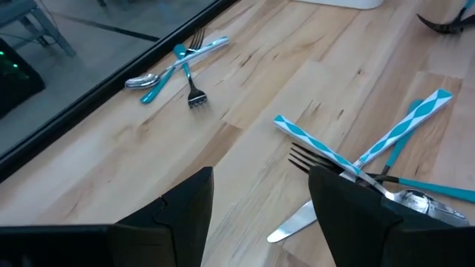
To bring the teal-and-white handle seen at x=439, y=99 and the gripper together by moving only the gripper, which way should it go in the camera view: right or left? right
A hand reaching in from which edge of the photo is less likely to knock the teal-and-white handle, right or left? left
